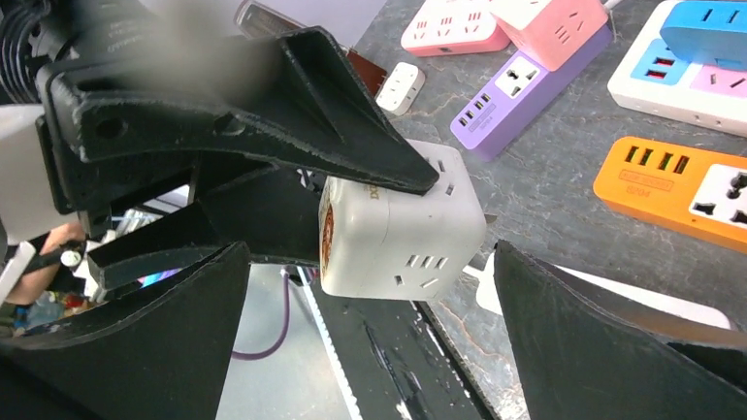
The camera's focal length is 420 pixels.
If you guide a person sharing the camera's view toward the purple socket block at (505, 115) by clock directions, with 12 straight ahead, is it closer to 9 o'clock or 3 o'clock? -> 3 o'clock
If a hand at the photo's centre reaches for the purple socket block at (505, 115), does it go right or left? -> right
